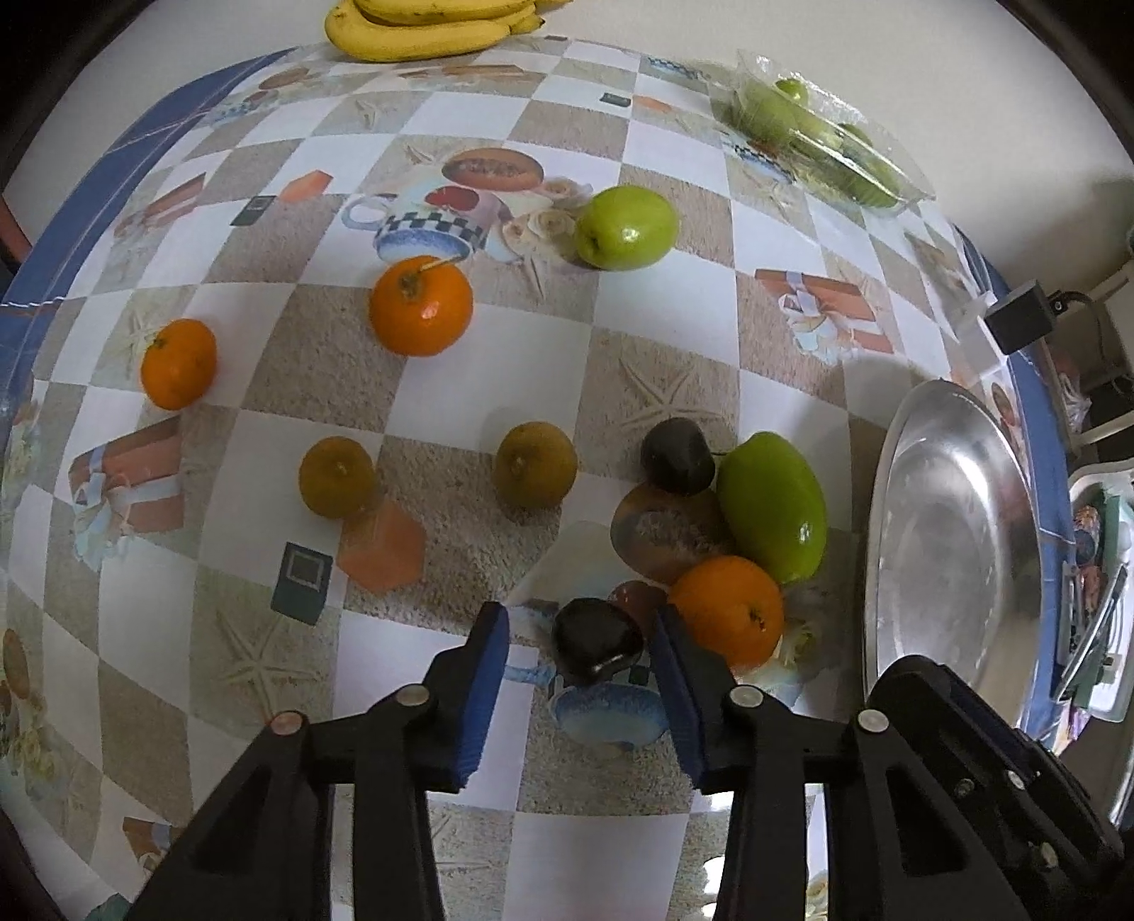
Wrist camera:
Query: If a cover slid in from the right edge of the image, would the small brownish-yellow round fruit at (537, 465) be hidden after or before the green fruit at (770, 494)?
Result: after
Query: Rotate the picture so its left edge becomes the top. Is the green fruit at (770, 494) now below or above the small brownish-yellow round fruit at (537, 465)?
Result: below
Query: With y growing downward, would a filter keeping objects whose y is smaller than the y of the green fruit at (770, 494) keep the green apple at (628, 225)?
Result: yes
